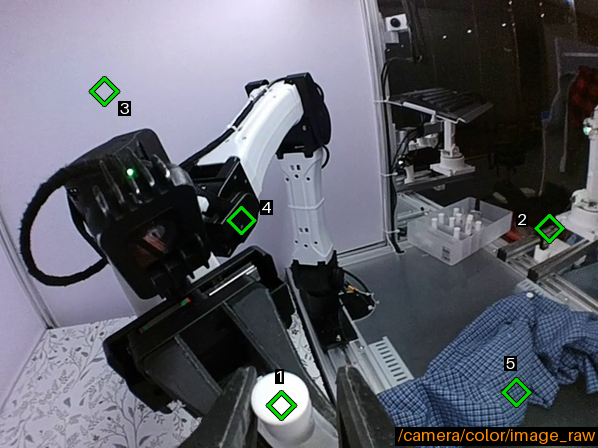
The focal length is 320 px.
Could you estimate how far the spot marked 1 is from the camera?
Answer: Maybe 7.3cm.
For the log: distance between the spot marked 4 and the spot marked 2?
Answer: 87.9cm
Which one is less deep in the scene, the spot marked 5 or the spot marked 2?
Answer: Going with the spot marked 5.
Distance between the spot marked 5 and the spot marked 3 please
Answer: That's roughly 91.5cm.
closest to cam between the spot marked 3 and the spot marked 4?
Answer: That's the spot marked 4.
